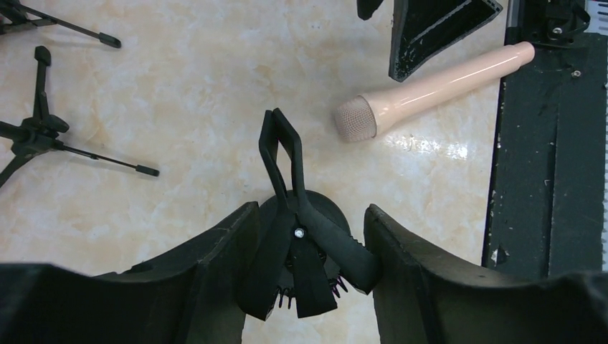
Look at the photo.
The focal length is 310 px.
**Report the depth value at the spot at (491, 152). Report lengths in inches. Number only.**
14

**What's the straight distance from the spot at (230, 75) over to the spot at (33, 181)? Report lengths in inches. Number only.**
10

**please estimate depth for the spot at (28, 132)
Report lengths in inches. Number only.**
12

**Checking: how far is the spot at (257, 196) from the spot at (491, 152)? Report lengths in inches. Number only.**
11

